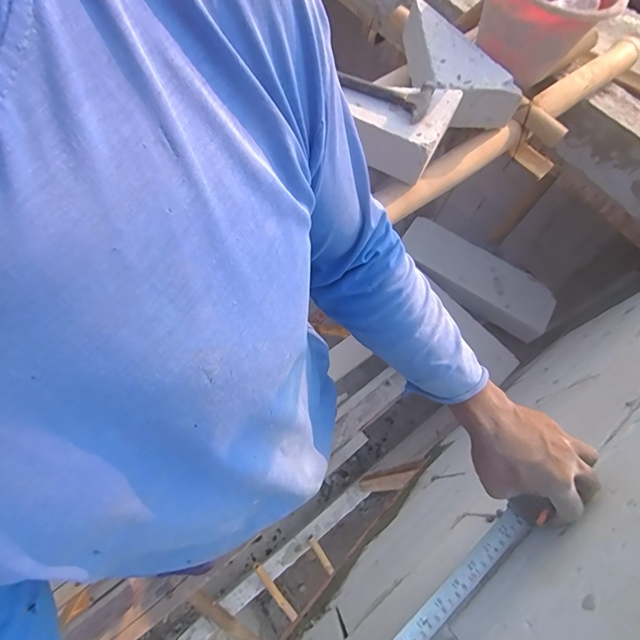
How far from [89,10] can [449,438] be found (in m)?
1.35

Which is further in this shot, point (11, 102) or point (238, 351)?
point (238, 351)

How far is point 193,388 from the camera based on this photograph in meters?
0.17

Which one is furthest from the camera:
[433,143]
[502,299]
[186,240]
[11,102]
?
[502,299]

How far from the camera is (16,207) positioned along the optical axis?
0.372 ft

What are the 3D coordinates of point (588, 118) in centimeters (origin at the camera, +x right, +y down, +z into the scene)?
(72.4, -54.5, 110.1)

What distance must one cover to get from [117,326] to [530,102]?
1.07 metres

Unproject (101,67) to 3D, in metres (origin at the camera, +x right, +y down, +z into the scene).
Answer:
(-0.071, -0.081, 0.126)

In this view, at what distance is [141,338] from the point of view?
0.487 feet

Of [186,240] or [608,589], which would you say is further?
[608,589]

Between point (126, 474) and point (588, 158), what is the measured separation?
140.5 centimetres

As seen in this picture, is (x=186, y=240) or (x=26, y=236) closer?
(x=26, y=236)

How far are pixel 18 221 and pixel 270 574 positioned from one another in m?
2.49

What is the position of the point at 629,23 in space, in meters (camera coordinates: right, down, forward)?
(1.008, -0.968, 1.331)

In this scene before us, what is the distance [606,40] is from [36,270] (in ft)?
5.85

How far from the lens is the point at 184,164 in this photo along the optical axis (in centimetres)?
14.5

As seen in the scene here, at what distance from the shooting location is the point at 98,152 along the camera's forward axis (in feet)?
0.41

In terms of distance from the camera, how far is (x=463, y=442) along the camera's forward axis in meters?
1.24

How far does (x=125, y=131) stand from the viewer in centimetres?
13.1

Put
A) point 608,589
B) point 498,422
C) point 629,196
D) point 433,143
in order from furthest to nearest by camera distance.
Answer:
point 629,196, point 433,143, point 498,422, point 608,589

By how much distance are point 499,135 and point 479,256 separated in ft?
2.07

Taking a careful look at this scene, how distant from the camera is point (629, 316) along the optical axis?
1.00m

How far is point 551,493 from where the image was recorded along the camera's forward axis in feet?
1.18
